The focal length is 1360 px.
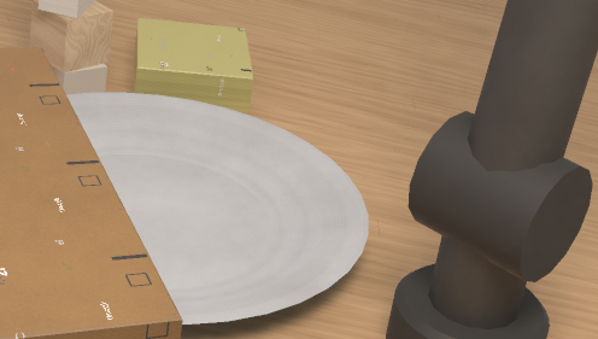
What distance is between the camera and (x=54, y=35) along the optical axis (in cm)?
90.2

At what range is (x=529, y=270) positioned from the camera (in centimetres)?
66.0

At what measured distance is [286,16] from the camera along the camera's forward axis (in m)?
1.11

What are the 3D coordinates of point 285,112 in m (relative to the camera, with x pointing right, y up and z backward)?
(-0.010, 0.040, -0.953)

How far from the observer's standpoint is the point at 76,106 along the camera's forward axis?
0.88 m

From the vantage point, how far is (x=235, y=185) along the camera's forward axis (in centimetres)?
84.5

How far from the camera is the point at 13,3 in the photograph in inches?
41.27

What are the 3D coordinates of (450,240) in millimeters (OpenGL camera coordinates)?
(76, -36, -680)

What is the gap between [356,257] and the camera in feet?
2.50

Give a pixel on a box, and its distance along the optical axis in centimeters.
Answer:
[193, 63], 93.1 centimeters

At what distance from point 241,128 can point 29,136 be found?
45.1cm

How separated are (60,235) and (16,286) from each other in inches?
1.12

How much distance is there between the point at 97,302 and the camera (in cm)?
36.4
